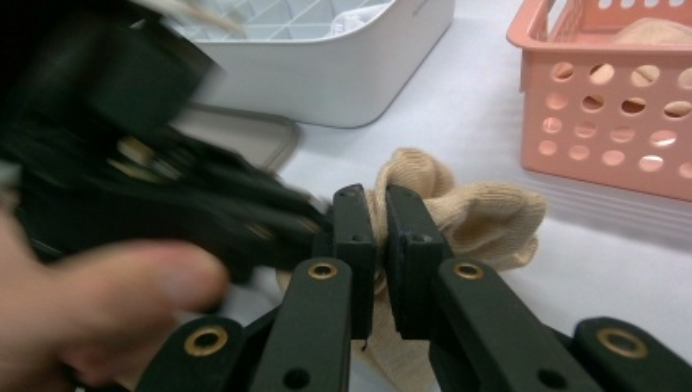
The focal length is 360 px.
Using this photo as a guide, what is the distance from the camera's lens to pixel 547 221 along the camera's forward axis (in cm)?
18.8

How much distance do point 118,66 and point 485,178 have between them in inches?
7.73

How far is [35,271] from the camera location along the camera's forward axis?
8.1cm

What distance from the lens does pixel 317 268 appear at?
82 millimetres

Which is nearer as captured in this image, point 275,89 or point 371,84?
point 371,84

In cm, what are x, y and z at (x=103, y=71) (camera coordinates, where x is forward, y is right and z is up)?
(8.3, -5.7, 2.9)

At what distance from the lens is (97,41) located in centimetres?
8.1

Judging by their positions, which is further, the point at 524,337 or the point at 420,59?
the point at 420,59

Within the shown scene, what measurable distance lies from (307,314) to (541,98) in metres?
0.168

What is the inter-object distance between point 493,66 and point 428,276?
10.93 inches

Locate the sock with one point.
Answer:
(480,221)

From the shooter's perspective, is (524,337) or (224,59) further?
(224,59)

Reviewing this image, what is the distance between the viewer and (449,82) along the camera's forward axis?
0.304 meters

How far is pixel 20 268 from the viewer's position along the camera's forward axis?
0.264ft

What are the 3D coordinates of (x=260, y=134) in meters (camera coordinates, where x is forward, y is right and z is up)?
(0.307, -0.073, 0.053)

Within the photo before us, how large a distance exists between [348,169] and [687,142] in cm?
18.0

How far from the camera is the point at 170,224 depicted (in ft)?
0.301

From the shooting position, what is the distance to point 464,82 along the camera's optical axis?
298 mm
